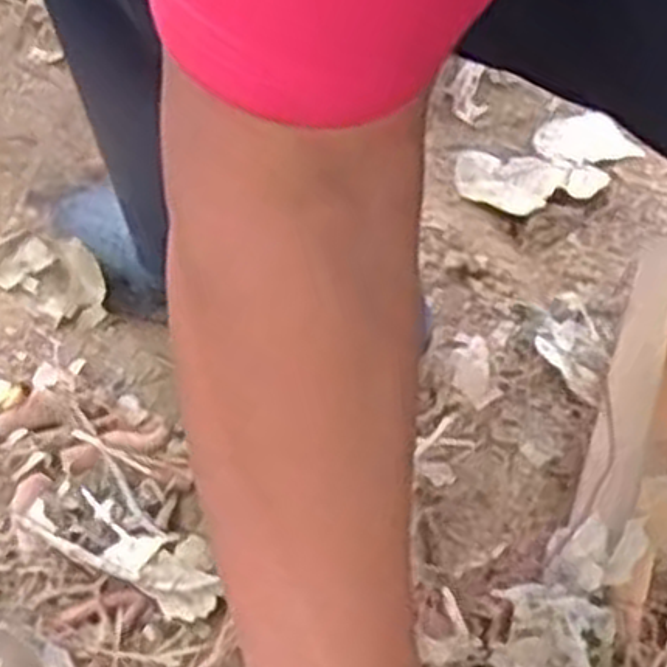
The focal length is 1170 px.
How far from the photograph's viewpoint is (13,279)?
2.282 ft

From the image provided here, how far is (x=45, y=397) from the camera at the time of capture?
62.1 cm

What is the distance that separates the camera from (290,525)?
13.30 inches

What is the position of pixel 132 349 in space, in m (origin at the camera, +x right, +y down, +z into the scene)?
(-0.117, 0.009, 0.670)

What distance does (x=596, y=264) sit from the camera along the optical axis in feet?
2.518

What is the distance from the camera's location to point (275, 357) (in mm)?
317

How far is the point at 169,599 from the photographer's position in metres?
0.546

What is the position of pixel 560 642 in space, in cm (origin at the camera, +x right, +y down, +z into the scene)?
(9.7, 13.5, 53.1)

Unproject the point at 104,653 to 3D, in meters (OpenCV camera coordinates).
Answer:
(-0.105, 0.148, 0.530)

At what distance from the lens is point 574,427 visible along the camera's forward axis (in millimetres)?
669

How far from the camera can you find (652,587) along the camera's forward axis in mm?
607

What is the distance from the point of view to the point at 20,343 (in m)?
0.663
